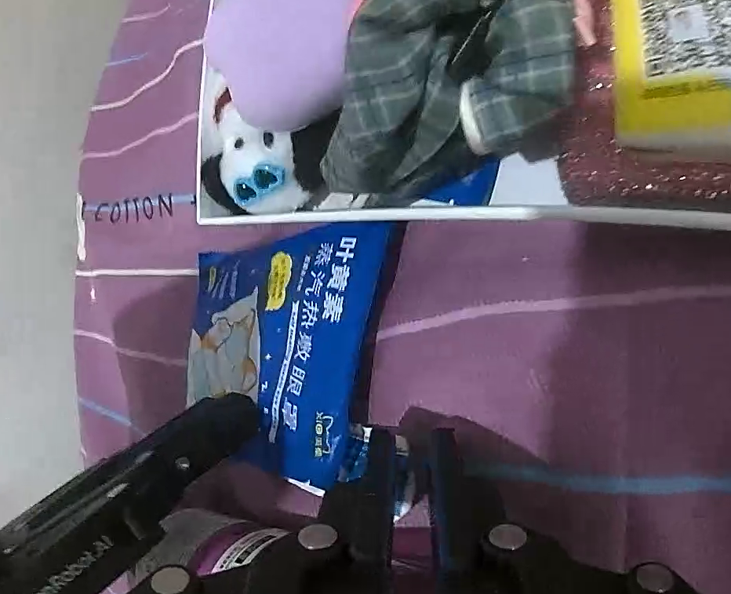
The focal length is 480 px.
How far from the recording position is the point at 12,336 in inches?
15.08

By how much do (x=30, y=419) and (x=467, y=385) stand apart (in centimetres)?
46.3

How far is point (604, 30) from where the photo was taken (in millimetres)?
80

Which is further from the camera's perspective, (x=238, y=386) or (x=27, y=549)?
(x=238, y=386)

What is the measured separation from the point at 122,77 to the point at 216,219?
0.706 ft

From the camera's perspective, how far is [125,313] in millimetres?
256

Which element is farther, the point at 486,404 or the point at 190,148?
the point at 190,148

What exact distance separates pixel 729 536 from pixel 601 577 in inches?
1.46

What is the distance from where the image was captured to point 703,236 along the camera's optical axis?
0.273 feet

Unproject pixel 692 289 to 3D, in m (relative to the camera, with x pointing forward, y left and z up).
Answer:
(0.085, -0.069, 0.002)

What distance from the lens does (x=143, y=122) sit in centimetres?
27.3

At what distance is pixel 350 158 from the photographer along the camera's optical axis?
11.6cm

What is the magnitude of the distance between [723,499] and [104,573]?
150mm

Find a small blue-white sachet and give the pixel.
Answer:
[370, 459]

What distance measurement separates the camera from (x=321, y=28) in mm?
140

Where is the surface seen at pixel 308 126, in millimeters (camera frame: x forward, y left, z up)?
(163, 21, 60)

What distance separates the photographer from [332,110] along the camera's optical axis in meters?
0.153
